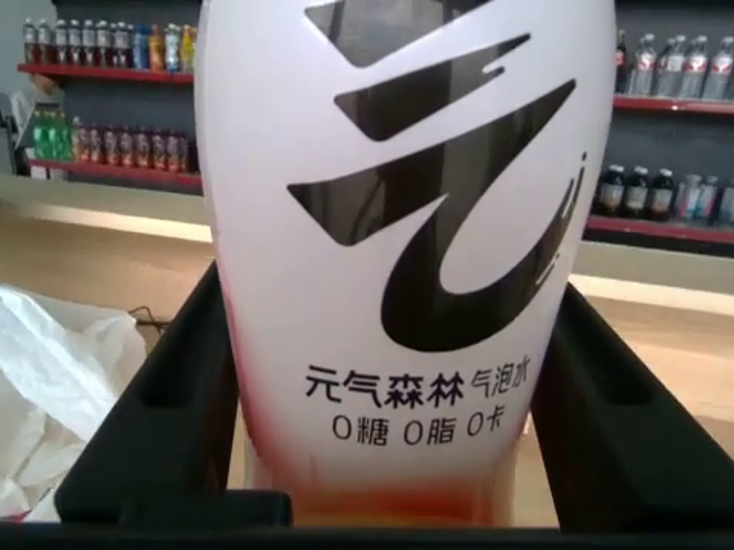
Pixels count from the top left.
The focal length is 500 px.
Is the spot at pixel (598, 370) further away from the camera than the spot at pixel (263, 176)? Answer: Yes.
From this vantage point, how far off is the spot at pixel (3, 330) in mm? Reply in plain English. Answer: About 387 mm from the camera.
What's the camera depth reading for the spot at pixel (48, 37) in mm? Reply in plain English. Answer: The depth is 2065 mm.
How far back from the lens is the spot at pixel (263, 414) in mm? Reply in plain English. Answer: Depth: 86 mm.
Is the spot at pixel (632, 439) nearer than 100 mm to the camera or not? Answer: Yes.
Compute the depth of the spot at pixel (193, 214) in camera coordinates. In mm, please. Reply in plain English. Answer: That's 579 mm.
distance from the spot at pixel (3, 330) to the spot at pixel (48, 37) in mm? Reply in plain English. Answer: About 2257 mm apart.
